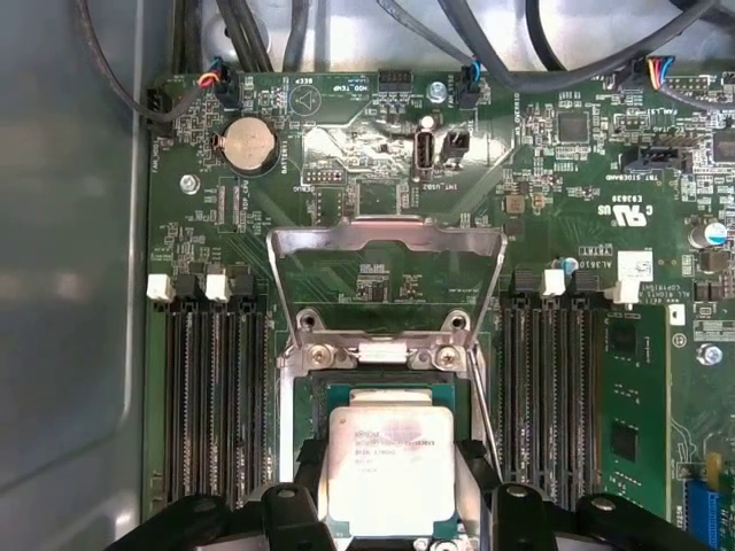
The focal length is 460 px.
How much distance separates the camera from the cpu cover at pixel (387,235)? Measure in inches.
6.8
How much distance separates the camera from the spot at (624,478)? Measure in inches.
5.8
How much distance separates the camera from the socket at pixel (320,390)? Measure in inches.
6.4
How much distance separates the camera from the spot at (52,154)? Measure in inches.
5.0
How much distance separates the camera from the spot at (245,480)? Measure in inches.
6.6
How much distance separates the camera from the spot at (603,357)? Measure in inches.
6.3
